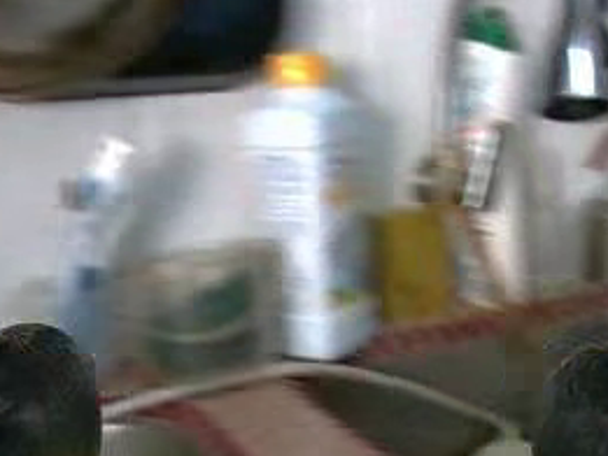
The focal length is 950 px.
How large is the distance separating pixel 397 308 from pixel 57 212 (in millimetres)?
293

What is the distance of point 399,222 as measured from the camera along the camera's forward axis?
79.2 centimetres

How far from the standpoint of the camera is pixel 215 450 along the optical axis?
575 millimetres

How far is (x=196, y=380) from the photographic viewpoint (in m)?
0.650

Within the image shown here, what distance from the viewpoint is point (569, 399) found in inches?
3.90

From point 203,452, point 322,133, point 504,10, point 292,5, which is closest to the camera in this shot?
point 203,452

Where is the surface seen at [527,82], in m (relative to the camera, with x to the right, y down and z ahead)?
(0.197, -0.128, 0.862)

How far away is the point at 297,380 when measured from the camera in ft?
2.249

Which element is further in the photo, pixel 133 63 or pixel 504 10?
pixel 504 10

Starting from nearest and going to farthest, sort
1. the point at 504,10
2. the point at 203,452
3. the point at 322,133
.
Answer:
the point at 203,452, the point at 322,133, the point at 504,10

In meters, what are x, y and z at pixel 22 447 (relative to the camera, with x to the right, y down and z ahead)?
(-0.022, 0.017, 0.071)

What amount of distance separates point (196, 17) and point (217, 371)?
0.251 metres

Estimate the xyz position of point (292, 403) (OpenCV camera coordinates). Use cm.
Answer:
(-0.9, 12.0, 63.2)

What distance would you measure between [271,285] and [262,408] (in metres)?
0.100

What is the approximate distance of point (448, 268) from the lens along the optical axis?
32.32 inches

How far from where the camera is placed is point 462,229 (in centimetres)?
81.2

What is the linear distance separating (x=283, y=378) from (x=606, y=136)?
1.248 feet

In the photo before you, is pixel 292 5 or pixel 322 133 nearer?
pixel 322 133

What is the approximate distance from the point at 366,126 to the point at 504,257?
0.159 meters

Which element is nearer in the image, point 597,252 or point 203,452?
point 203,452

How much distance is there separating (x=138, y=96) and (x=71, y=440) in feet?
2.128

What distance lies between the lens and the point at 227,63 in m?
0.708

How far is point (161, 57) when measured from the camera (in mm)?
681
